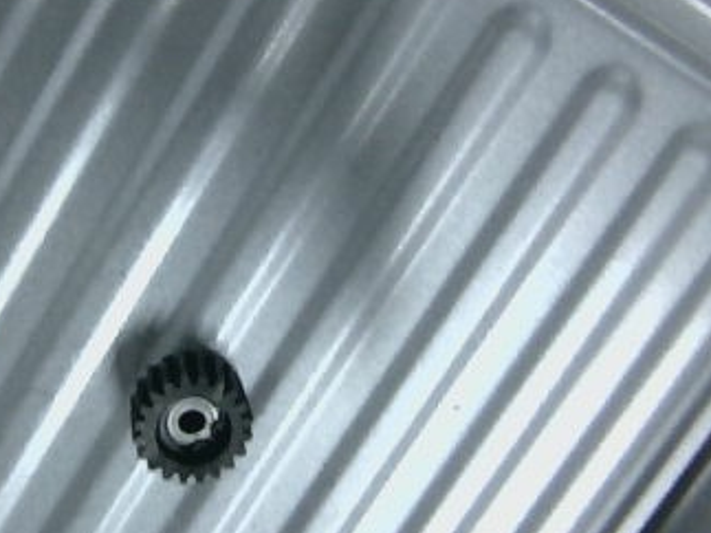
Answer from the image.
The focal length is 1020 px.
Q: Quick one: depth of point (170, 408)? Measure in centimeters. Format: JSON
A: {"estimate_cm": 18.3}
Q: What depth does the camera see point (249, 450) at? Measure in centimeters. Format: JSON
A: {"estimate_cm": 19.5}
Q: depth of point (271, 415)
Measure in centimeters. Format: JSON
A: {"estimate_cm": 19.4}
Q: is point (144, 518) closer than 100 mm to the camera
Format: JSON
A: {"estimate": false}
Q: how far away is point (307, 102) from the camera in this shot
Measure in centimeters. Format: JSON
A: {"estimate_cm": 17.9}
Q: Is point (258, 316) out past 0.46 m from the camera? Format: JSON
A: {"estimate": false}
